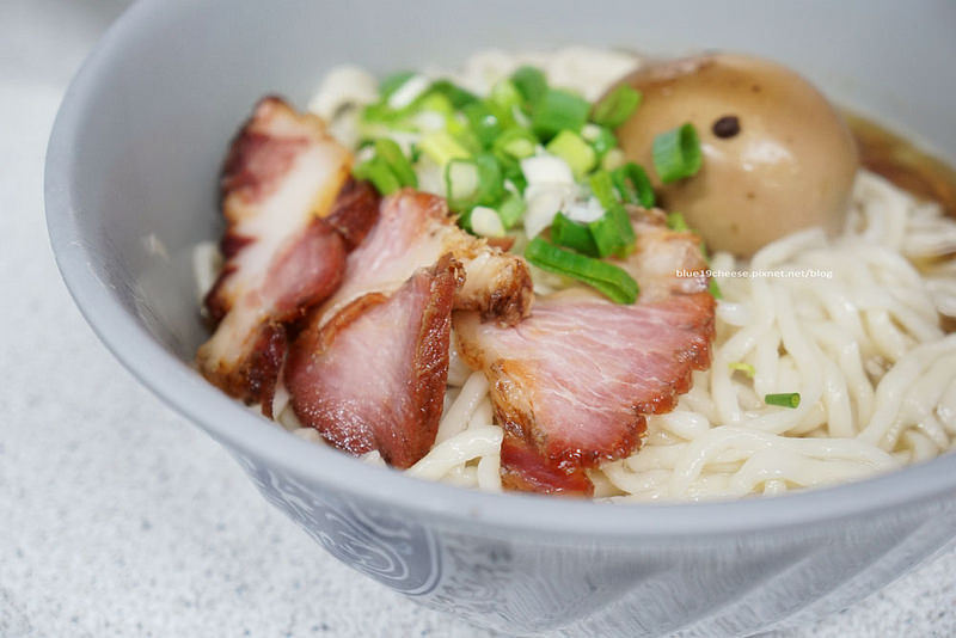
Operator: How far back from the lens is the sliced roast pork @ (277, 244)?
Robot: The distance between the lens and the sliced roast pork @ (277, 244) is 26.1 centimetres.
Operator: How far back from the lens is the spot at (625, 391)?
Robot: The distance between the lens and the spot at (625, 391) is 23.0 centimetres.
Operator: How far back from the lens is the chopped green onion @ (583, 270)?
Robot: The distance between the lens and the chopped green onion @ (583, 270) is 24.5 centimetres.
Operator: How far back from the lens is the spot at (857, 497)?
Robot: The distance between the lens and the spot at (857, 497) is 17.9 centimetres.
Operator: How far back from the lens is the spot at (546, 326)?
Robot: The distance between the lens and the spot at (546, 326) is 23.8 centimetres.
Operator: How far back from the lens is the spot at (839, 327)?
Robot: The distance between the lens and the spot at (839, 327) is 25.8 centimetres.
